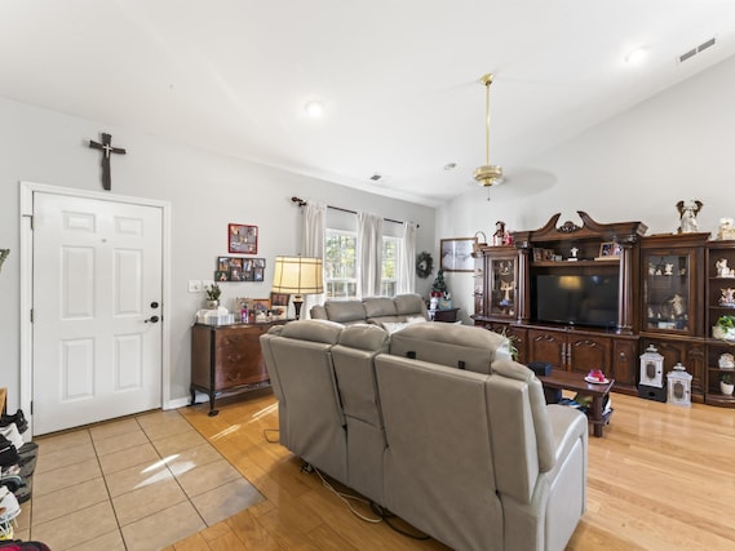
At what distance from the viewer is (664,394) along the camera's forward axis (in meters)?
3.87

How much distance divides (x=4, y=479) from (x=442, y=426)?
2.47 metres

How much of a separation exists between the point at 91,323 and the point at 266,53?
277 cm

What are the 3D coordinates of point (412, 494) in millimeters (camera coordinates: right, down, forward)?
(231, 1104, 1809)

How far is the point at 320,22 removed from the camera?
2.58 meters

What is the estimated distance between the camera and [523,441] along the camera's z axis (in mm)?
1342

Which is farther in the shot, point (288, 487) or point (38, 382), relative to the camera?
point (38, 382)

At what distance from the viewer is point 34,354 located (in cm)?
308

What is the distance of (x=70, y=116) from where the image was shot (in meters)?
3.19

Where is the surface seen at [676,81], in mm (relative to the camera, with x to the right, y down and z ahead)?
(3737, -2340, 4214)

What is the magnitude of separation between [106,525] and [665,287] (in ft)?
17.9

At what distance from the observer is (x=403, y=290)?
6135mm

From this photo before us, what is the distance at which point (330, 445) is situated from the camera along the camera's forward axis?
228cm

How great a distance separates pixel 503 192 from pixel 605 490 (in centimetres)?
458

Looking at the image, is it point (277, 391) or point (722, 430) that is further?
point (722, 430)

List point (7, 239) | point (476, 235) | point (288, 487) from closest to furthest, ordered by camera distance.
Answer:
point (288, 487) < point (7, 239) < point (476, 235)

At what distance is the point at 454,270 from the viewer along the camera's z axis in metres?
6.59

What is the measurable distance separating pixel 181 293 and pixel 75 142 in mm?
1567

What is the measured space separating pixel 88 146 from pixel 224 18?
178cm

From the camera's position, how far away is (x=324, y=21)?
2573mm

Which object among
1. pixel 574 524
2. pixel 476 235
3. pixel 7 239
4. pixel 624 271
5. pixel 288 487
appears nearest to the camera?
pixel 574 524

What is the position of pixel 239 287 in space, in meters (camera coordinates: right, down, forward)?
(-1.44, 0.13, 4.18)

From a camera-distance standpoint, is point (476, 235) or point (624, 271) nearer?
point (624, 271)
